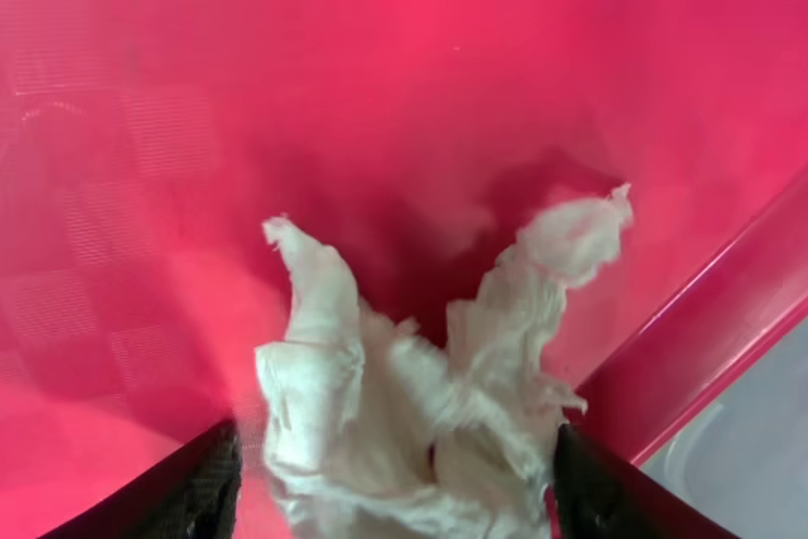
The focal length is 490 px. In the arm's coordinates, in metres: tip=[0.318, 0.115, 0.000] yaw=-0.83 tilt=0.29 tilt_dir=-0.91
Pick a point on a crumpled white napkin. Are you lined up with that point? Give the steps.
Crumpled white napkin: pixel (415, 412)
Where the gripper would land: (394, 446)
Offset right in the image ≈ 0.002 m
Offset up in the image ≈ 0.014 m
Image right, in the arm's axes = (cos(yaw), sin(yaw)) = (cos(-0.83), sin(-0.83)) = (0.675, -0.738)
Image up, in the arm's axes = (-sin(yaw), cos(yaw)) = (0.738, 0.675)
Move = offset right × image right + offset up × image up = 0.002 × (0.675, -0.738) + 0.014 × (0.738, 0.675) = (0.012, 0.008) m
New position = tip + move = (0.318, 0.115) + (0.012, 0.008) = (0.330, 0.123) m
Length of the move = √(0.012² + 0.008²) = 0.014 m
Lined up (within 0.02 m)? 0.014 < 0.02, so yes
